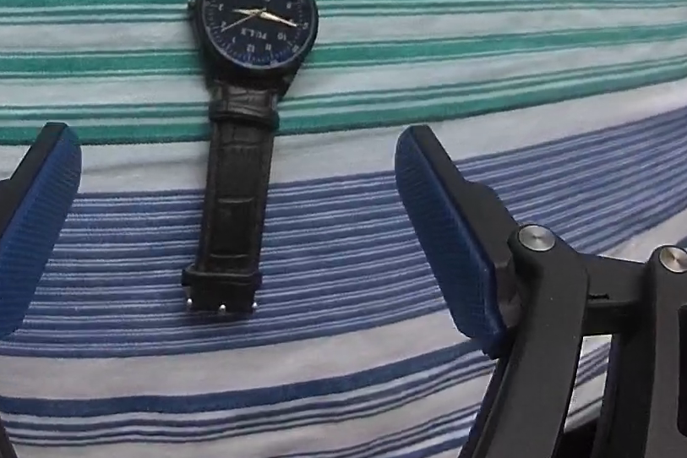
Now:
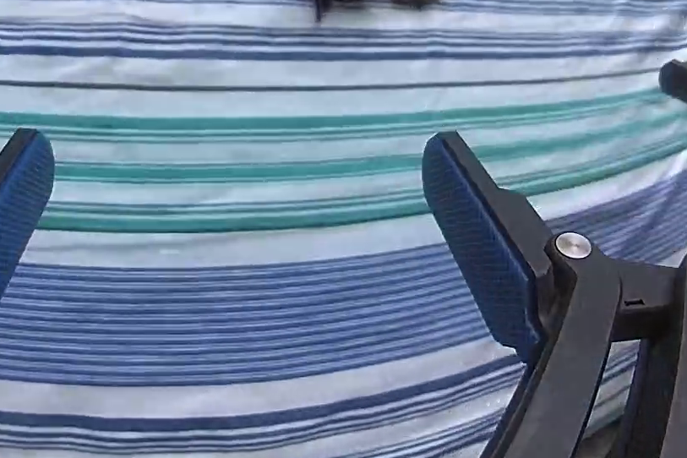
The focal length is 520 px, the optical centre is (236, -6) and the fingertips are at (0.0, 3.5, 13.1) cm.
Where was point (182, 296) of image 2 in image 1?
[277, 222]
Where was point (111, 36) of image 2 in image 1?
out of view
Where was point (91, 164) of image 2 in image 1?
[150, 51]
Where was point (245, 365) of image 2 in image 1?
[363, 306]
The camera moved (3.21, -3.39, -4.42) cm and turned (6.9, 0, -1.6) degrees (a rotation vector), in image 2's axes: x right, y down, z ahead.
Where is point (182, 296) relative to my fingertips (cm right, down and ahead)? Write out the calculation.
In image 1: (277, 222)
Lens distortion: too large to triangulate
Depth ≈ 18.2 cm
Right of the camera ≈ -2.1 cm
Down from the camera ≈ 12.1 cm
From the fingertips = (right, down, depth) − fingertips = (-2.1, 12.1, 18.2) − (0.0, 3.5, 13.1) = (-2.1, 8.6, 5.1) cm
Between the fingers? no
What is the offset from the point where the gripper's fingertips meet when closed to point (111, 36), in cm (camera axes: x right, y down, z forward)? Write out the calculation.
In image 1: out of view, so can't triangulate
Depth ≈ 22.6 cm
Right of the camera ≈ -5.6 cm
Down from the camera ≈ 1.9 cm
From the fingertips = (right, down, depth) − fingertips = (-5.6, 1.9, 22.6) − (0.0, 3.5, 13.1) = (-5.6, -1.6, 9.5) cm
Between the fingers? no
